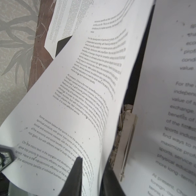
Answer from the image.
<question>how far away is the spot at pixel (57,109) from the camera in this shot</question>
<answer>14.4 cm</answer>
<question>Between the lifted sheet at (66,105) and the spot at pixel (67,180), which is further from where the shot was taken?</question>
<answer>The lifted sheet at (66,105)</answer>
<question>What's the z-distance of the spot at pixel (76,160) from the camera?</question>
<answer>8.6 cm</answer>
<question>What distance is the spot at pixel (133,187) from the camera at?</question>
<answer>12.2 cm</answer>
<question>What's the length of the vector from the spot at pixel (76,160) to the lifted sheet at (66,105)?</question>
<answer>7.5 cm</answer>
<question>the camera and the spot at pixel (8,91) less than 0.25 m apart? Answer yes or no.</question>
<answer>No</answer>
